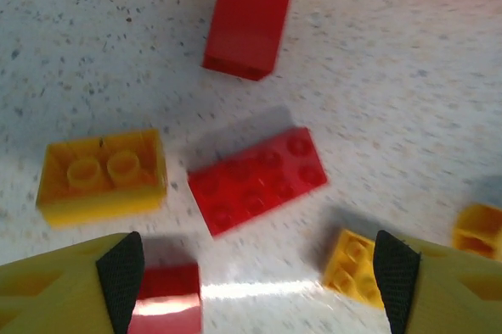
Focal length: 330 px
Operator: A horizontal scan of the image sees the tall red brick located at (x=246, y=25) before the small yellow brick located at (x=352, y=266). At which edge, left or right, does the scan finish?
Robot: right
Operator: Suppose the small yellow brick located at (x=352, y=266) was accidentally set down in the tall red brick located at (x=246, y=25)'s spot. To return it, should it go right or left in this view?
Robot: right
